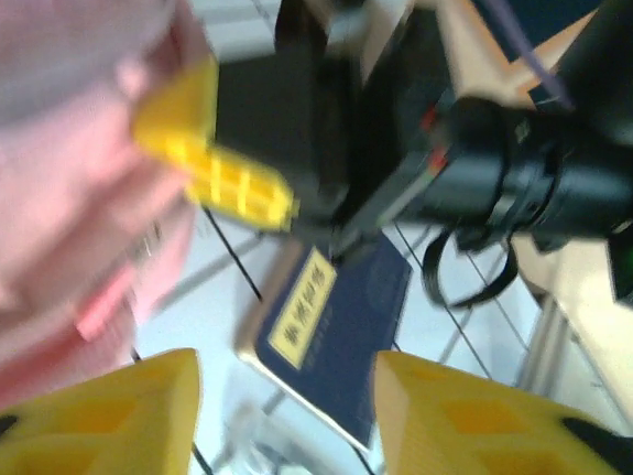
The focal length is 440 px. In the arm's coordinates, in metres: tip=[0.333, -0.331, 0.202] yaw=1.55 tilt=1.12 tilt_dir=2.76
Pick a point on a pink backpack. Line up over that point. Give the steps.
Pink backpack: at (58, 238)
Where the gripper would land: (67, 427)
Gap right in the image ≈ -0.043 m
Gap up in the image ≈ 0.047 m
Image right, in the arm's axes = (cos(yaw), sin(yaw)) = (cos(1.55), sin(1.55)) = (0.021, 1.000)
Image up, in the arm's axes = (-sin(yaw), cos(yaw)) = (-1.000, 0.021)
Move = gap right × image right + gap up × image up = -0.043 × (0.021, 1.000) + 0.047 × (-1.000, 0.021) = (-0.048, -0.042) m
Target = tip + move = (0.333, -0.331) + (-0.048, -0.042) = (0.285, -0.373) m
Length of the move = √((-0.048)² + (-0.042)²) = 0.064 m
Lined up before moving (within 0.02 m)? 0.064 ≥ 0.02, so no
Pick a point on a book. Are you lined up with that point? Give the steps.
Book: at (318, 328)
Where the gripper would land: (67, 427)
Gap right in the image ≈ 0.162 m
Gap up in the image ≈ 0.077 m
Image right, in the arm's axes = (cos(yaw), sin(yaw)) = (cos(1.55), sin(1.55)) = (0.021, 1.000)
Image up, in the arm's axes = (-sin(yaw), cos(yaw)) = (-1.000, 0.021)
Move = gap right × image right + gap up × image up = 0.162 × (0.021, 1.000) + 0.077 × (-1.000, 0.021) = (-0.074, 0.164) m
Target = tip + move = (0.333, -0.331) + (-0.074, 0.164) = (0.259, -0.167) m
Length of the move = √((-0.074)² + 0.164²) = 0.180 m
Lined up (within 0.02 m)? 0.180 ≥ 0.02, so no
